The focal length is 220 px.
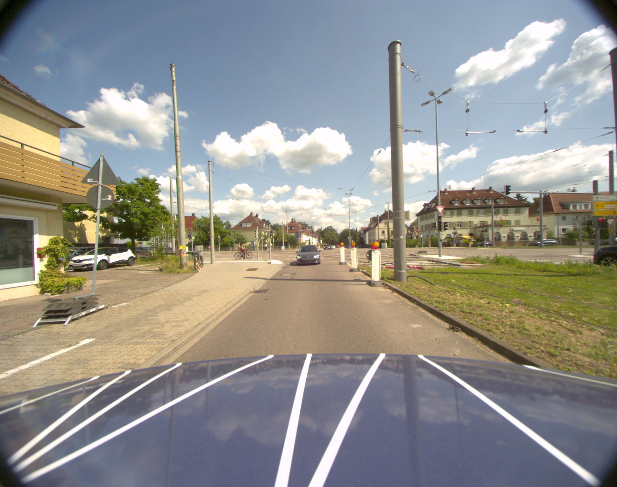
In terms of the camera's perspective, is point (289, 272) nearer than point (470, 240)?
Yes

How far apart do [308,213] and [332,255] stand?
7461 millimetres

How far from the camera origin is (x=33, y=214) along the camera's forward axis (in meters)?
7.24

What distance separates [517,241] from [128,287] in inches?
2813

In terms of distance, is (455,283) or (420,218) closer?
(455,283)

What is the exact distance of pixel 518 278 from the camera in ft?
29.5

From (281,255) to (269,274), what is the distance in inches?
637

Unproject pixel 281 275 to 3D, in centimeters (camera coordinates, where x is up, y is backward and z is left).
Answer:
(-163, -1212, 161)

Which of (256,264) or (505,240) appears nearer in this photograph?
(256,264)

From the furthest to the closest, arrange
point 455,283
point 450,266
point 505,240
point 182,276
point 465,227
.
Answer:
point 465,227, point 505,240, point 450,266, point 182,276, point 455,283

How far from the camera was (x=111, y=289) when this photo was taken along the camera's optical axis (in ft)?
28.8

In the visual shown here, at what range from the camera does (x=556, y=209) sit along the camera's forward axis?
55.5 meters

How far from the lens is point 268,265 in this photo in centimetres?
1759

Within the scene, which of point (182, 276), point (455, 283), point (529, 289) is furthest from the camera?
point (182, 276)

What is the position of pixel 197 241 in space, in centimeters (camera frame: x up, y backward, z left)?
(125, -5832, 3026)

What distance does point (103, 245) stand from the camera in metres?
21.1

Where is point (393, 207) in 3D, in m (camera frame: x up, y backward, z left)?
(1.38, -7.76, -3.01)

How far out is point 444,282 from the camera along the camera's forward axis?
8.53 metres

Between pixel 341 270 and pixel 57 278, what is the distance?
11.8 meters

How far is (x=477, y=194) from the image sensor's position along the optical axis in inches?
2389

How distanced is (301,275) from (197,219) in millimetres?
55882

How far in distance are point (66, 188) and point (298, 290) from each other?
338 inches

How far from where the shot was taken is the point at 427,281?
8.81 meters
